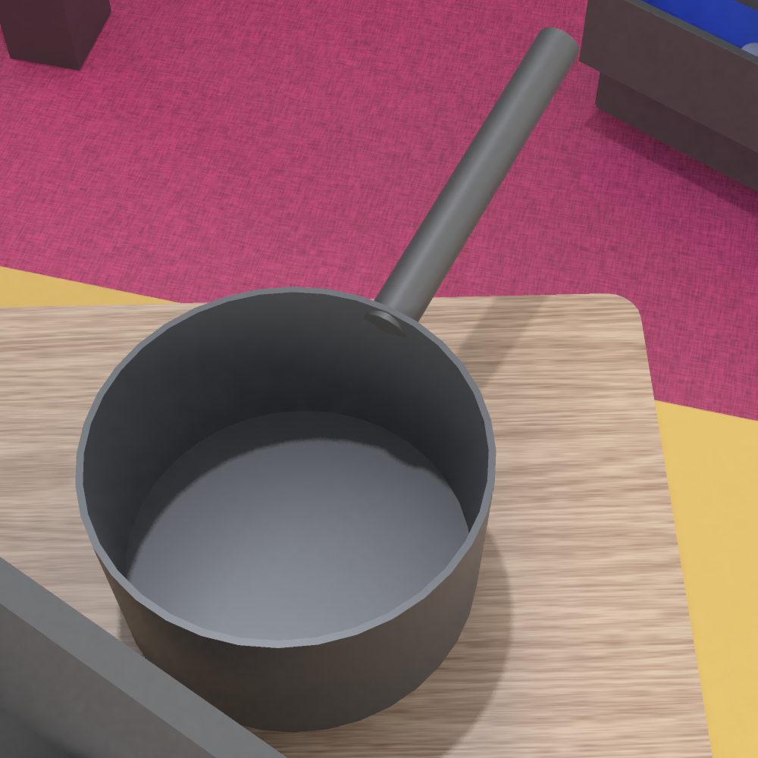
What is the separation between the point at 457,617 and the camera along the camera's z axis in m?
0.586

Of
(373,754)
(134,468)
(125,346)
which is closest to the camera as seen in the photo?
(373,754)

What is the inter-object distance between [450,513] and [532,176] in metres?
1.311

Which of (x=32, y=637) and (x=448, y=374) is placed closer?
(x=32, y=637)

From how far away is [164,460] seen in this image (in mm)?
656

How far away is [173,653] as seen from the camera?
550 millimetres

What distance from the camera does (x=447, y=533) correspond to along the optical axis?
0.641m

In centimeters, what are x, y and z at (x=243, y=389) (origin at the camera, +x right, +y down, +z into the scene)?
(-6.4, 0.5, 65.8)

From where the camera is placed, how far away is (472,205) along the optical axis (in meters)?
0.623

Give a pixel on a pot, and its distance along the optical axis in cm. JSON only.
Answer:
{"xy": [308, 471], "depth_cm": 66.1}

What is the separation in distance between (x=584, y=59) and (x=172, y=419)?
1.302m

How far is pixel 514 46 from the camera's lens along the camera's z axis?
2048 millimetres

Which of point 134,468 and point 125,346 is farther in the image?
point 125,346

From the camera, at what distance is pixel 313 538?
64.0cm

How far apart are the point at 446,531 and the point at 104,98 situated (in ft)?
4.901

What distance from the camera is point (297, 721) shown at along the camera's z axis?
1.905 ft

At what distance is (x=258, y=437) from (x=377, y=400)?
0.204 ft

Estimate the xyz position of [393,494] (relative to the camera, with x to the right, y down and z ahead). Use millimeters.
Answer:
(7, 55, 653)
